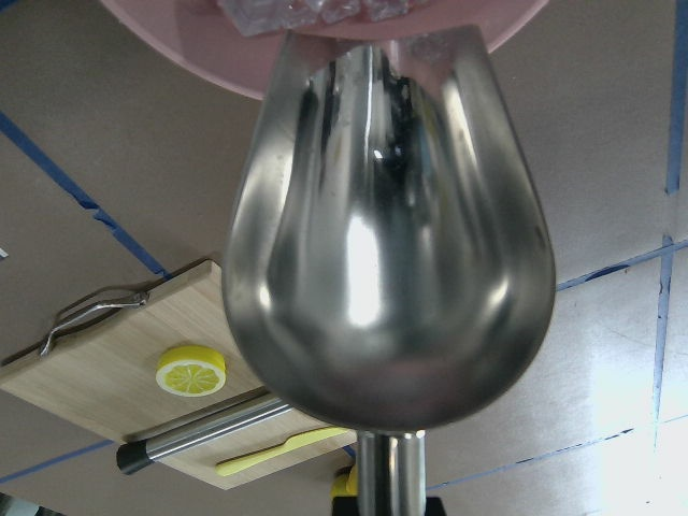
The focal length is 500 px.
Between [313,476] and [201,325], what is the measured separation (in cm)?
38.1

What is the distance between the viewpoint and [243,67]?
0.673 ft

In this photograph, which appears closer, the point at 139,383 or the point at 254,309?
the point at 254,309

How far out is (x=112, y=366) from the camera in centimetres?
43.8

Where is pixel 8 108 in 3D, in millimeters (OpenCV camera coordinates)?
(-195, -86, 287)

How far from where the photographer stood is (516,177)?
9.9cm

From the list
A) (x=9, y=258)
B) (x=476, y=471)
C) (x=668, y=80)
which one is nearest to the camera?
(x=668, y=80)

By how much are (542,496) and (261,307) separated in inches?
38.08

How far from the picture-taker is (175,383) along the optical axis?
0.442 m

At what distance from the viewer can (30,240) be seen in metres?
0.354

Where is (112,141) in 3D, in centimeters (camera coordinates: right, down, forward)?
(-14.5, -7.2, 31.0)

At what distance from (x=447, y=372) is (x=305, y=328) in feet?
0.083

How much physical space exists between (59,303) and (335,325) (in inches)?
15.47

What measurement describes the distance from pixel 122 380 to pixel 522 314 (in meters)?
0.446

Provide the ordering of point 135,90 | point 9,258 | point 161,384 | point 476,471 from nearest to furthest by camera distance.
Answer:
1. point 135,90
2. point 9,258
3. point 161,384
4. point 476,471

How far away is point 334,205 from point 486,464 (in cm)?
76.4

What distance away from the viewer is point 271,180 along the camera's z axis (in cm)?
9.8

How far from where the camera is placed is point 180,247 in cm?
37.8

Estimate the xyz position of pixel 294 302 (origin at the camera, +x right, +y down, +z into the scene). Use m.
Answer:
(-0.009, 0.008, 0.088)

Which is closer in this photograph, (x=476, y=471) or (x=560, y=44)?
(x=560, y=44)

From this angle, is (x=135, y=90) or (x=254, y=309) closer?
(x=254, y=309)

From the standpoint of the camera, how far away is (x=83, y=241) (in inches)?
14.21

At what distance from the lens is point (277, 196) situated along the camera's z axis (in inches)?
3.77
